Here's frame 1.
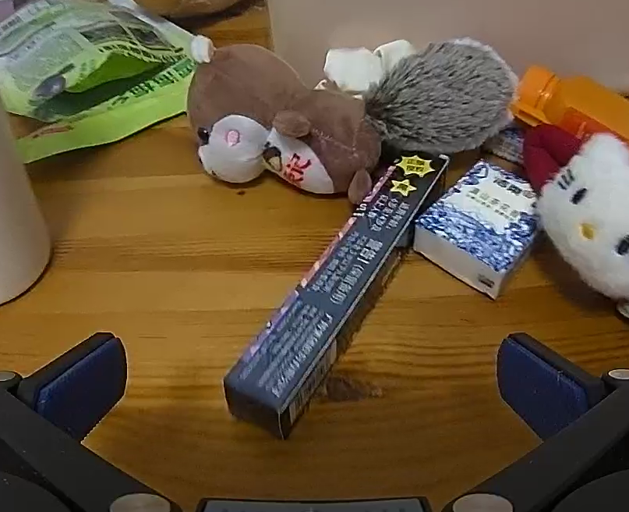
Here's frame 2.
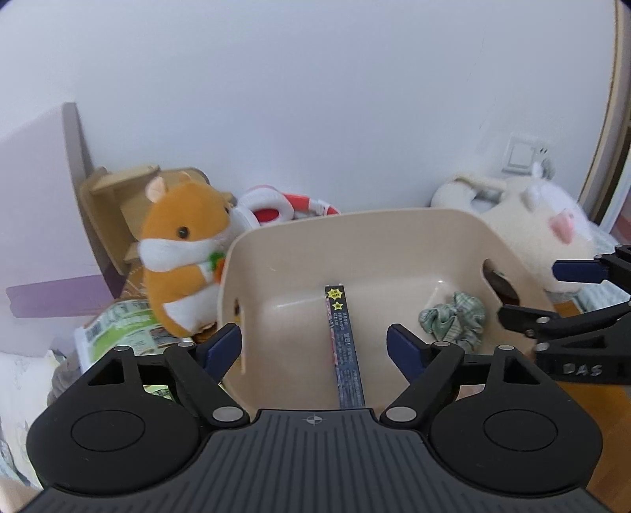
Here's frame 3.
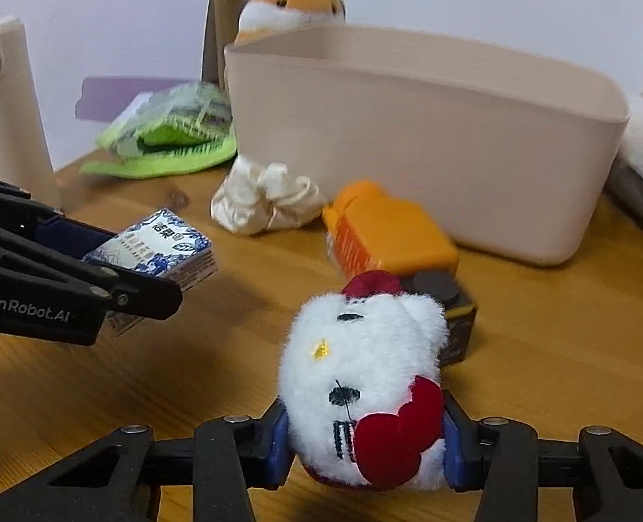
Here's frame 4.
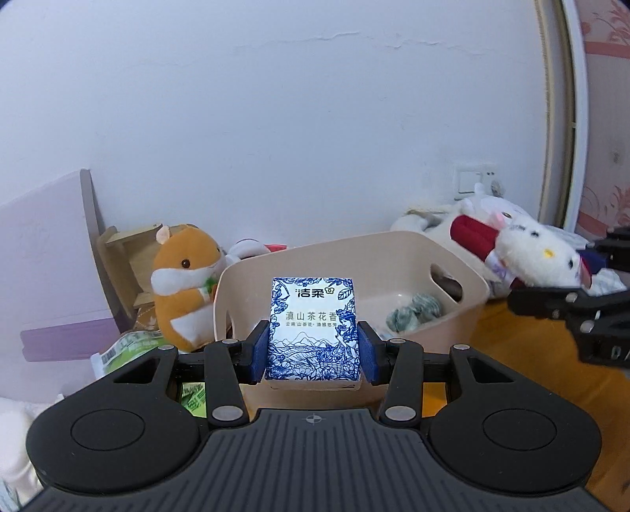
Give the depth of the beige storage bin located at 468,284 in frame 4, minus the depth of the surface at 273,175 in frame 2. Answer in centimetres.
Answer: -14.3 centimeters.
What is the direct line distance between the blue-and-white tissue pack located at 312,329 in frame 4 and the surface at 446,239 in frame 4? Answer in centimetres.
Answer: 36.1 centimeters.
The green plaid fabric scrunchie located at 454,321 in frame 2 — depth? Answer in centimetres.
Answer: 31.1 centimeters.
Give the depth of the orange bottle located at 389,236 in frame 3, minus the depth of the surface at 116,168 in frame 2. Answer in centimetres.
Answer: -16.2 centimeters.
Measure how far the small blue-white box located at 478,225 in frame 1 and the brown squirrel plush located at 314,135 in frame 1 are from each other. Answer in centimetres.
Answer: 8.8 centimeters.
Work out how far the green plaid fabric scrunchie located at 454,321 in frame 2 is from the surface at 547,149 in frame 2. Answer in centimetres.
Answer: 52.8 centimeters.
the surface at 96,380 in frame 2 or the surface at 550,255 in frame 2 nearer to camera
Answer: The surface at 96,380 in frame 2.
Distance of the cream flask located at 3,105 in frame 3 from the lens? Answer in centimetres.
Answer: 28.4 centimeters.
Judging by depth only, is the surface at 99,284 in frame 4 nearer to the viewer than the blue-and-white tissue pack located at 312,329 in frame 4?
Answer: No.
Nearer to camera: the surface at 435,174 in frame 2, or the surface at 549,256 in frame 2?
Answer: The surface at 549,256 in frame 2.
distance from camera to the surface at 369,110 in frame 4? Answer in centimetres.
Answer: 52.4 centimeters.
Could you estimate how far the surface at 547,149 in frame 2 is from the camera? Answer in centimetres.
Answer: 48.7 centimeters.
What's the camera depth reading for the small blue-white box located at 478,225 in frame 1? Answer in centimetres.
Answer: 25.5 centimeters.
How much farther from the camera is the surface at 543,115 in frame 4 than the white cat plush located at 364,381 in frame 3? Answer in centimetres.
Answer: 48.5 centimeters.
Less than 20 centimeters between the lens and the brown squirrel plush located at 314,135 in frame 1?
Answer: No.
